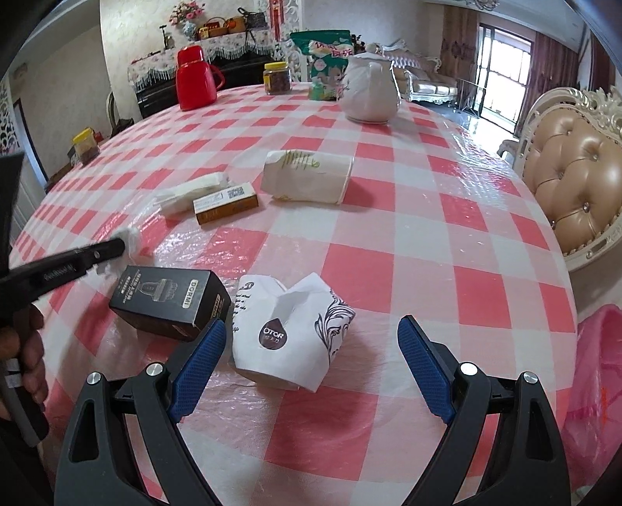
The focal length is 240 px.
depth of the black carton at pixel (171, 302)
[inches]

4.9

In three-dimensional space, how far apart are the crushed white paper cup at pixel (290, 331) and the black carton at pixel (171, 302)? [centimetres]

7.8

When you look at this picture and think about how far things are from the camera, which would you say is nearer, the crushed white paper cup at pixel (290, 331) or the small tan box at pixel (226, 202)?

crushed white paper cup

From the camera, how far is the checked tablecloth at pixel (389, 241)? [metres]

0.205

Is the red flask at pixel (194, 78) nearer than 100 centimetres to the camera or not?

Yep.

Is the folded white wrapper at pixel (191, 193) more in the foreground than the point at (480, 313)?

Nope.

